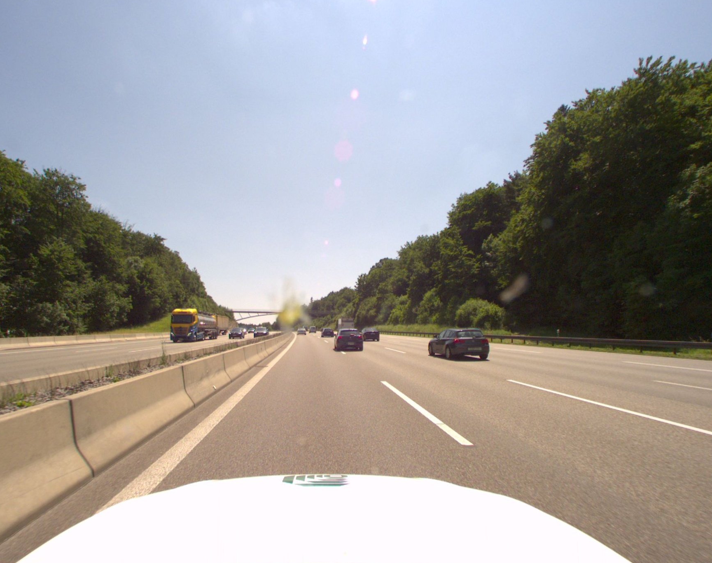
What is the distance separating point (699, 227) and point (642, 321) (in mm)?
7683

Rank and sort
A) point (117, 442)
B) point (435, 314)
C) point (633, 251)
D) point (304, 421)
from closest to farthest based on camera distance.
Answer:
1. point (117, 442)
2. point (304, 421)
3. point (633, 251)
4. point (435, 314)

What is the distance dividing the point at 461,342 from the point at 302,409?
1177cm

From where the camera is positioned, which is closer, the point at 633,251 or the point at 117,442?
the point at 117,442

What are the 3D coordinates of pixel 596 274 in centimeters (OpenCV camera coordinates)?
(2452, -45, 4495)

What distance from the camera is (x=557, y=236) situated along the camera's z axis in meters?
49.4

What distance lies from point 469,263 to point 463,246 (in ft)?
11.2

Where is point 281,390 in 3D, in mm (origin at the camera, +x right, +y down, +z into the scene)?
(-1863, 2634, 9394)

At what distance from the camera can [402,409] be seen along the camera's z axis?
721 centimetres

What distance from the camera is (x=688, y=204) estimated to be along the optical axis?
34385 millimetres

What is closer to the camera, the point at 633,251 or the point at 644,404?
the point at 644,404

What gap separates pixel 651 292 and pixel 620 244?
9771mm

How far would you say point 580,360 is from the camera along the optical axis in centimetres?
1842

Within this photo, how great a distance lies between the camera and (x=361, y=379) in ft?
36.9

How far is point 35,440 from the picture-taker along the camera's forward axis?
3078 millimetres

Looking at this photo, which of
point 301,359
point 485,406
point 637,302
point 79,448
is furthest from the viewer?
point 637,302

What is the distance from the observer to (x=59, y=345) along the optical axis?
108ft

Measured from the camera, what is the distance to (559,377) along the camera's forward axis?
479 inches

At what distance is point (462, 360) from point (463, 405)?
10616mm

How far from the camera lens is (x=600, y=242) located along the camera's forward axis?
43.8m

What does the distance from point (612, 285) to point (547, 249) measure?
8383 millimetres

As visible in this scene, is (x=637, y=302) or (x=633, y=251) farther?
(x=633, y=251)

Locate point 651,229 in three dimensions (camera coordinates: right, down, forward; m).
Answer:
(24.74, -4.07, 37.86)
